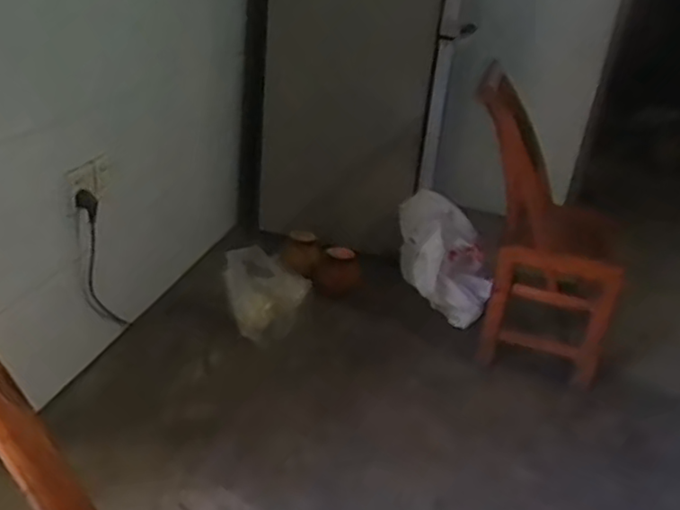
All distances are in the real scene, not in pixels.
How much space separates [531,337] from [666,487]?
415mm

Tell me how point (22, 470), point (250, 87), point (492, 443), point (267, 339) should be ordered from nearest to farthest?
point (22, 470) → point (492, 443) → point (267, 339) → point (250, 87)

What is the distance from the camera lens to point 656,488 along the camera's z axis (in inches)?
55.23

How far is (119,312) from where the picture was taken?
169.1cm

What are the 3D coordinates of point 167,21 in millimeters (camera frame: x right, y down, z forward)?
(-433, -586, 1729)

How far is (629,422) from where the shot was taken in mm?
1552

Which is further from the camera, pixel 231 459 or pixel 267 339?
pixel 267 339

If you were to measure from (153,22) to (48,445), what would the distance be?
1423 millimetres

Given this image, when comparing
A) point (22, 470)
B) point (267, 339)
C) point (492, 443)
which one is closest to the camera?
point (22, 470)

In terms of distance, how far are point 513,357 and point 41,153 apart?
50.00 inches

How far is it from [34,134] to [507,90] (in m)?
1.136

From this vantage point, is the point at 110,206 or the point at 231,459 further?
the point at 110,206

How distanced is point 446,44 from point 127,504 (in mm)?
1343

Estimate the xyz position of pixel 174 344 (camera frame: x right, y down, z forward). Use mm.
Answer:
(-377, 204, 1570)

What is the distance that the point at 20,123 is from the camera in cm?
165.9

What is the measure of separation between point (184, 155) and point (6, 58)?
464mm

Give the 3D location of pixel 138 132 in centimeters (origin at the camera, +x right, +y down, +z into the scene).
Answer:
(-48.8, -29.7, 167.0)

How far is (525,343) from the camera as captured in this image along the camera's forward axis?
165.4 centimetres

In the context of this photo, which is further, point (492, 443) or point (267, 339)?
point (267, 339)

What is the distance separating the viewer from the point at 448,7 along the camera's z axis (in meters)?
1.764

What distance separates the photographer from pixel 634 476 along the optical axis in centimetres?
142.0

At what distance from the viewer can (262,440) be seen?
133.2 centimetres

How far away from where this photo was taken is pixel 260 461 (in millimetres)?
1307
